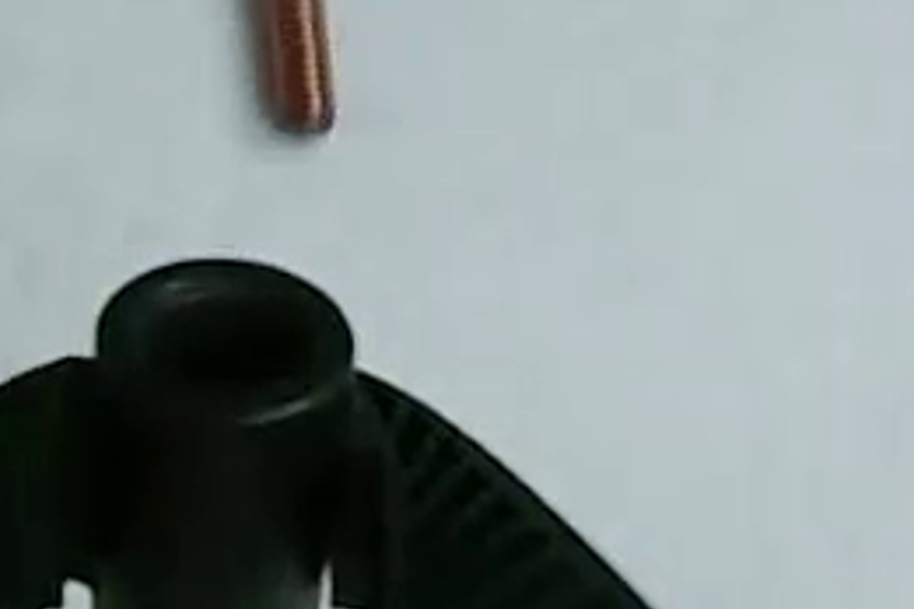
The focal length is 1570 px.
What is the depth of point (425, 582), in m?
0.106
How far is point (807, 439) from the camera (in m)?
0.244
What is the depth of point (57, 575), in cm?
12.5
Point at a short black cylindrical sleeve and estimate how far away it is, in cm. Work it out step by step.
Location: (222, 554)
Opposite edges: (85, 498), (348, 513)
Apparent size = √((348 − 85)² + (513 − 498)²) = 263 px
True size ≈ 2.2 cm
Distance = focal length × true size ÷ apparent size = 1570 × 2.2 ÷ 263 = 13.1 cm
